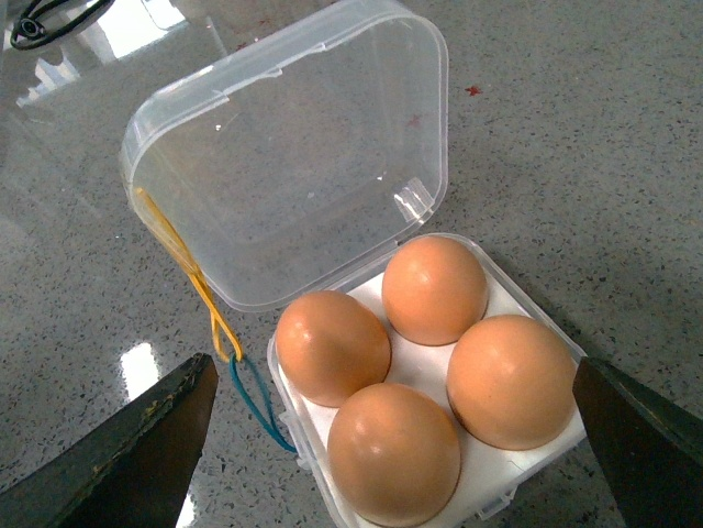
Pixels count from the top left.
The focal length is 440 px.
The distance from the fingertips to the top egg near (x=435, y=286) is 6.1 centimeters.
